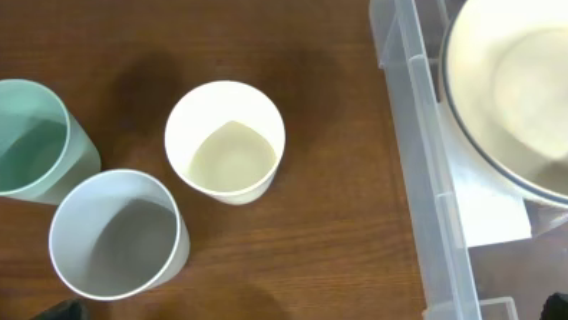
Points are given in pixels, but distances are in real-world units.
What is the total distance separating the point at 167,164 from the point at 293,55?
0.14 m

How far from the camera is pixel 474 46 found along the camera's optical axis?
0.36m

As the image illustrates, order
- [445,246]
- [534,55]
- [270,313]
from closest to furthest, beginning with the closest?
[445,246], [270,313], [534,55]

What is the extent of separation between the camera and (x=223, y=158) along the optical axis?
0.38 metres

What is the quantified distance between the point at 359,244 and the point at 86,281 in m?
0.19

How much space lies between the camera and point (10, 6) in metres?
0.43

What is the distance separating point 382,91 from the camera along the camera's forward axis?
0.40 meters

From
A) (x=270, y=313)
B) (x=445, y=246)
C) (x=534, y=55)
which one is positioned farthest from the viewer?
(x=534, y=55)

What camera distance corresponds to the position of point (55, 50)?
0.42m

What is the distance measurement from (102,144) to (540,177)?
1.150 feet

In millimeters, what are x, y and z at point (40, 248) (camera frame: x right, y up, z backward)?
(-184, -68, -368)

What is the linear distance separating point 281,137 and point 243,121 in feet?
0.22

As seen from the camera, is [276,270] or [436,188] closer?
[436,188]

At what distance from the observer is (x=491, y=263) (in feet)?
1.17

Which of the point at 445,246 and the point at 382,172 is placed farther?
the point at 382,172

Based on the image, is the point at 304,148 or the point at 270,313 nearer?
the point at 270,313

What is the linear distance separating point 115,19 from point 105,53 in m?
0.04

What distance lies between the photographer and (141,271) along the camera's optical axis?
0.36 m

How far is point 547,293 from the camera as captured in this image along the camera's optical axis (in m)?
0.35

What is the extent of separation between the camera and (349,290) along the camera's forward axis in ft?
1.17

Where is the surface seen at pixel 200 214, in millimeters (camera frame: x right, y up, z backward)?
(-65, -43, -374)

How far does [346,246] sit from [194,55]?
0.21 metres

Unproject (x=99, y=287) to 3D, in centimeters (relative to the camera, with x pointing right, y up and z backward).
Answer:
(-11.4, -8.0, -30.0)
